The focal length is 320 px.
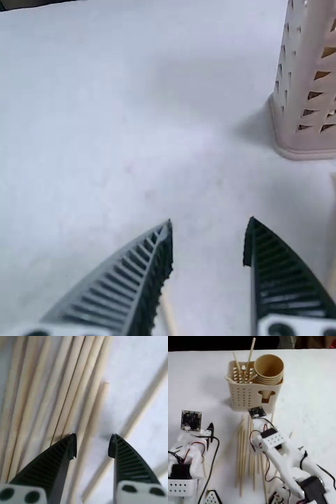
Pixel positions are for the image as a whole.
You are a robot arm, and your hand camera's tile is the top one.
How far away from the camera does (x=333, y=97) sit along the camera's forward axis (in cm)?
19.4

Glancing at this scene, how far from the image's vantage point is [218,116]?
283 millimetres

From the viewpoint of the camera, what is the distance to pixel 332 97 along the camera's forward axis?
19.5 cm

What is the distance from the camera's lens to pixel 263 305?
8.4 cm

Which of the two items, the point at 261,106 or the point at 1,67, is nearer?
the point at 261,106

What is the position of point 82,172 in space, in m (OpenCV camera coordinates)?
(-0.074, 0.004, 0.279)

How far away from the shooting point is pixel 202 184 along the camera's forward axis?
24.9 centimetres

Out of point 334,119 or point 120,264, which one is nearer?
point 120,264

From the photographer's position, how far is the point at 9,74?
1.217ft

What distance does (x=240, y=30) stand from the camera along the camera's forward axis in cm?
33.9

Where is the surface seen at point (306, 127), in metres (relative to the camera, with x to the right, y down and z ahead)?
(0.100, -0.029, 0.223)

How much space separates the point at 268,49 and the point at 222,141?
0.399ft

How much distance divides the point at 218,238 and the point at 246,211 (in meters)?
0.029

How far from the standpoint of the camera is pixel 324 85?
18.8cm

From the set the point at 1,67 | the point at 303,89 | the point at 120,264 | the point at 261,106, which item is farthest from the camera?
the point at 1,67

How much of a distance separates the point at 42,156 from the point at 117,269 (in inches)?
8.89

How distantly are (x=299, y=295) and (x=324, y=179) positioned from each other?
16.6 cm

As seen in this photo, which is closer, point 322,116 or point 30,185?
point 322,116

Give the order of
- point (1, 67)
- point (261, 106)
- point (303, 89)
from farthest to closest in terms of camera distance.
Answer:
point (1, 67) → point (261, 106) → point (303, 89)

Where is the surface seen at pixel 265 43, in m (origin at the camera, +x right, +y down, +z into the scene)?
(0.100, -0.128, 0.322)

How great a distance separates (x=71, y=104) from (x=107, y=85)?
0.133 feet

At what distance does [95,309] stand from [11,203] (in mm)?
223

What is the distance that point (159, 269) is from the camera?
0.107 meters
